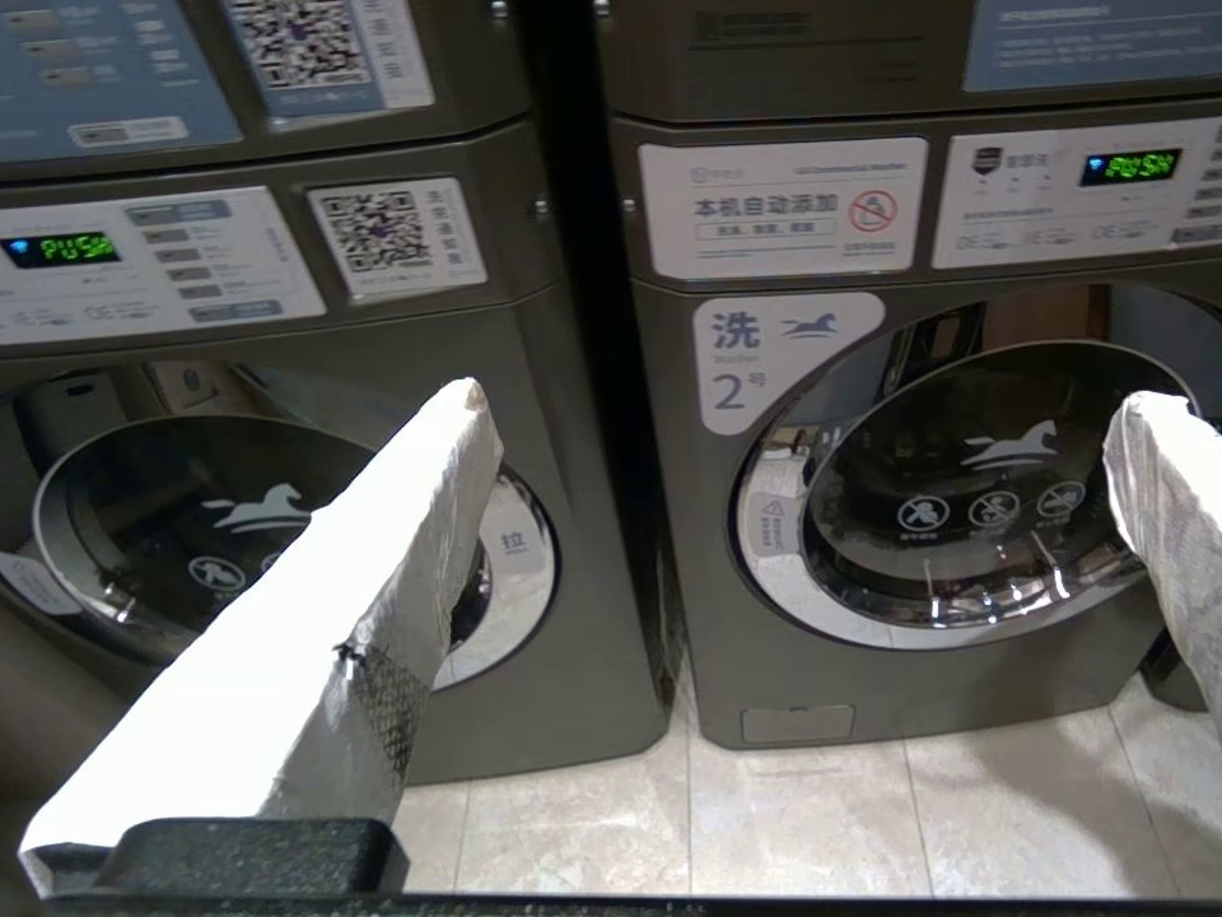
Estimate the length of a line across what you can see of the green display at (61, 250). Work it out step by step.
Physical size ~ 7.3 cm
Edges: (6, 254), (114, 247)
Size in pixels = sqrt((114 - 6)**2 + (254 - 247)**2) = 108 px
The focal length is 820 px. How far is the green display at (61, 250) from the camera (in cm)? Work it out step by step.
Depth = focal length * physical size / size in pixels = 820 * 7.3 / 108 = 55.4 cm
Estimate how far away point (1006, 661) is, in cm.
113.1
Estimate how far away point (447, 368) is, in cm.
68.4
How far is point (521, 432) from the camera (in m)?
0.755
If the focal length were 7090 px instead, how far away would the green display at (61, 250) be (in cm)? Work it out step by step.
Depth = focal length * physical size / size in pixels = 7090 * 7.3 / 108 = 479.2 cm
